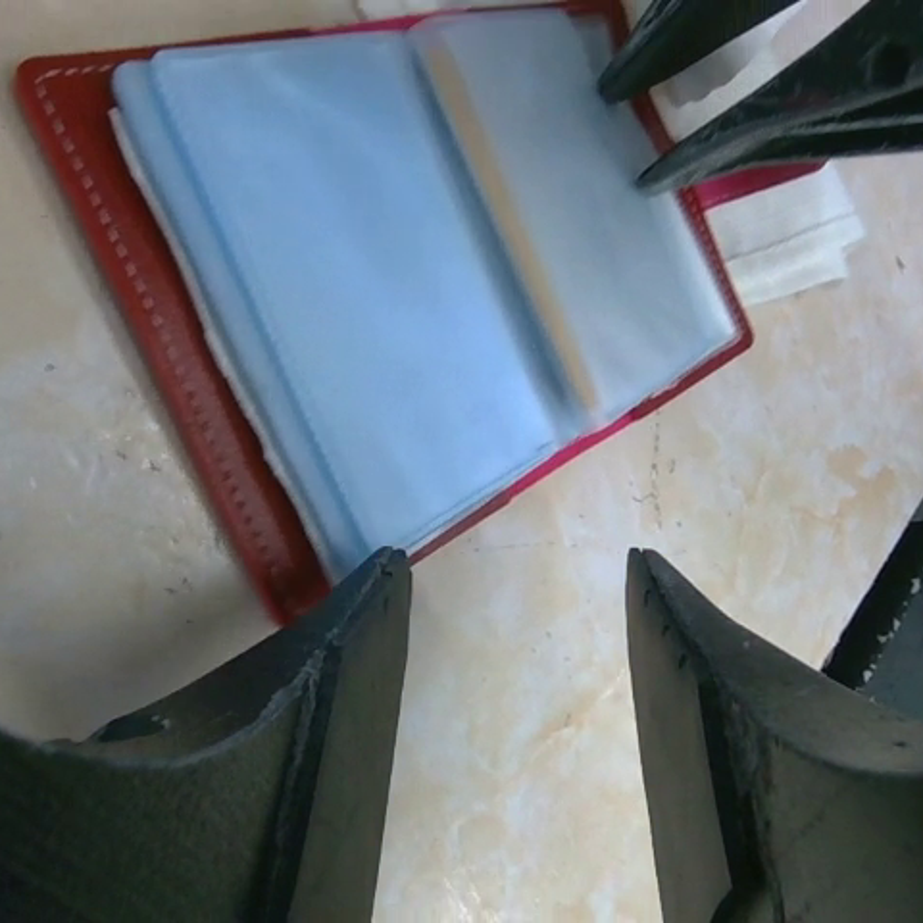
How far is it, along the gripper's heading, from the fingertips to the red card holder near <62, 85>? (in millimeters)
~50 mm
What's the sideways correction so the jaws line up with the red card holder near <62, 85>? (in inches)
left: 2.9 in
